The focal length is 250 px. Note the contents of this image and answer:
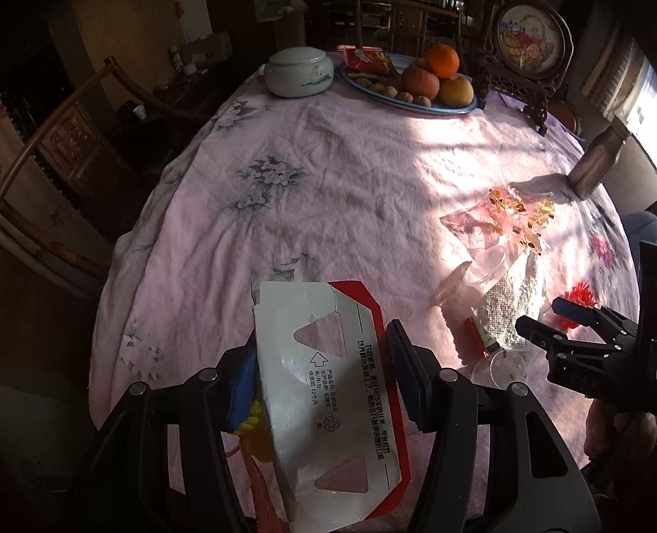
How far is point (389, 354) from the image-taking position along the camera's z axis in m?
0.10

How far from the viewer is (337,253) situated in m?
0.26

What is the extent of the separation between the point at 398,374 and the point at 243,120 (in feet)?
1.38

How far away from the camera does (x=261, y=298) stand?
0.378 feet

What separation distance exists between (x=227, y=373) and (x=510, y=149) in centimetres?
53.7

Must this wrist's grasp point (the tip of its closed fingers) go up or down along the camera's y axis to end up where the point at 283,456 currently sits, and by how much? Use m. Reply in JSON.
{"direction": "down", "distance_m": 0.039}

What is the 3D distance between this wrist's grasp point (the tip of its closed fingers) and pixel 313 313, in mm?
25

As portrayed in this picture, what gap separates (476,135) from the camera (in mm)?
366

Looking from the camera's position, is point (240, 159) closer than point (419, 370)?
No

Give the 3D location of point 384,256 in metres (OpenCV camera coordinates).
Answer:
(0.057, -0.006, 0.257)

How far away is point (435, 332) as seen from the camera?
0.22 metres

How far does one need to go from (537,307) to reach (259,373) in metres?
0.25

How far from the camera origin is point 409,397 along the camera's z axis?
0.259ft

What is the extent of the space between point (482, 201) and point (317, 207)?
0.20 meters

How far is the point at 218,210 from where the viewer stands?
0.28 m

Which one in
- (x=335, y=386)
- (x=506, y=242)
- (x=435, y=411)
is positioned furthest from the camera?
(x=506, y=242)

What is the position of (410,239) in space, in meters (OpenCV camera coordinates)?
(0.089, -0.025, 0.267)

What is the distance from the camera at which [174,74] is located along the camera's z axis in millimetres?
1342

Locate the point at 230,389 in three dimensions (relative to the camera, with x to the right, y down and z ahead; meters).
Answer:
(-0.032, 0.042, 0.070)

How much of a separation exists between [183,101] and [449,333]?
1.82 meters

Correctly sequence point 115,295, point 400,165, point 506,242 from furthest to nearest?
point 400,165 → point 506,242 → point 115,295

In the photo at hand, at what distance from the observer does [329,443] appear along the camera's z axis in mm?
80

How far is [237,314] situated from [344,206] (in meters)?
0.16

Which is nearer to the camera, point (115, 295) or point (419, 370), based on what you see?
point (419, 370)

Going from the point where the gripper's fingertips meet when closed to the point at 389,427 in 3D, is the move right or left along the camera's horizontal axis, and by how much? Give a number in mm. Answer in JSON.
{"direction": "right", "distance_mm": 24}

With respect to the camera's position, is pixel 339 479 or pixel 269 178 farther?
pixel 269 178

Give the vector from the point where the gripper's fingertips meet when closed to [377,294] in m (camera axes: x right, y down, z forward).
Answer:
(0.046, -0.004, 0.105)
